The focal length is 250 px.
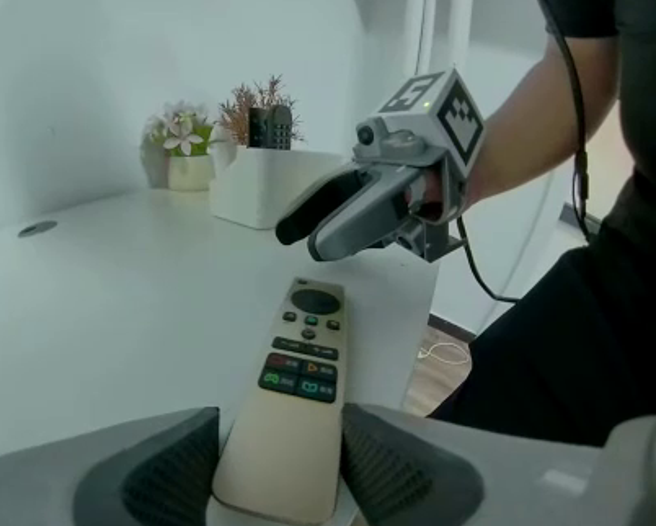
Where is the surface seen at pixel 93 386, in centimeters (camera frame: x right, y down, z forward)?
(-12.6, 6.6, 8.6)

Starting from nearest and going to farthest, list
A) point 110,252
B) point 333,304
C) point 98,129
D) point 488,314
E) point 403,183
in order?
point 333,304
point 403,183
point 110,252
point 98,129
point 488,314

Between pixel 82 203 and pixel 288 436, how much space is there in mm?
594

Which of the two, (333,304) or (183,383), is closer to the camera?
(183,383)

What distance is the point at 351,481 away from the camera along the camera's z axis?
7.4 centimetres

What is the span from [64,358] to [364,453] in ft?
0.583

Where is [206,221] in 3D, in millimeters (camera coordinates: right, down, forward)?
(-179, -66, 339)

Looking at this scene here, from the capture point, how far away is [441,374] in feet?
3.564

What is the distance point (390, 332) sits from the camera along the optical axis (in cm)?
18.3

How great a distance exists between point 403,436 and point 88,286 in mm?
256

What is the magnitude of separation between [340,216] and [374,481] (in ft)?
0.501

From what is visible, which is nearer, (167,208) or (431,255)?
(431,255)

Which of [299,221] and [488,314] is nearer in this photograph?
[299,221]

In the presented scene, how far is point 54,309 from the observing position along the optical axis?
12.1cm

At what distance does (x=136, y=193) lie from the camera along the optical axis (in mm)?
445

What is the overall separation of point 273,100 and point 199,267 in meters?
0.553

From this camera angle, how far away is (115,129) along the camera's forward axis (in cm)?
37.6

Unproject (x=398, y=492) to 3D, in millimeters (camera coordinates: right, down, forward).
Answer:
(23, 63, 53)

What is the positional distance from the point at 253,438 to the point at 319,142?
1204mm

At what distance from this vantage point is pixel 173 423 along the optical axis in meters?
0.058

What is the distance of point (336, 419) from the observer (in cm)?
9.1

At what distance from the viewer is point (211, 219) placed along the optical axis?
1.135 feet

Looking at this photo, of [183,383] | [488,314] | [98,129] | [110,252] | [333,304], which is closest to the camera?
[183,383]
